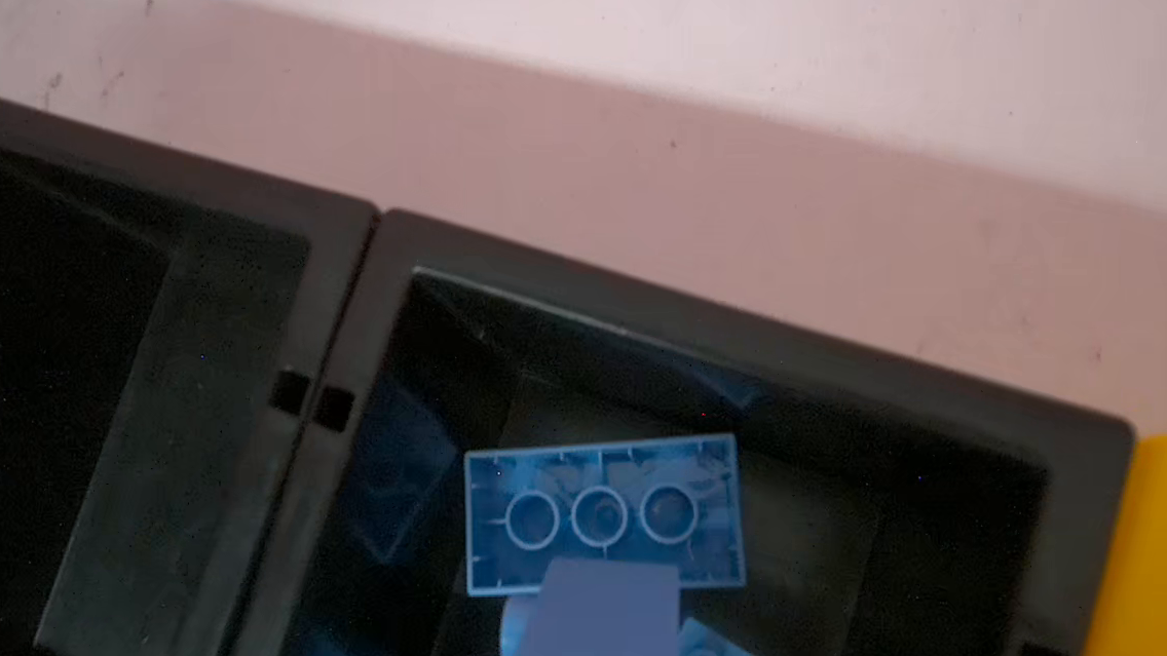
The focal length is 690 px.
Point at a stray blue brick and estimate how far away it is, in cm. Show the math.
Pixel: (626, 499)
Opposite edges: (467, 520), (739, 510)
Apparent size = sqrt((739 - 467)^2 + (520 - 510)^2) = 272 px
True size ≈ 6.2 cm
Depth = focal length * true size / apparent size = 690 * 6.2 / 272 = 15.7 cm
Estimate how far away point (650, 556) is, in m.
0.153
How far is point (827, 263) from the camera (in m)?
0.178
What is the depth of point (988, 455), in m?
0.101
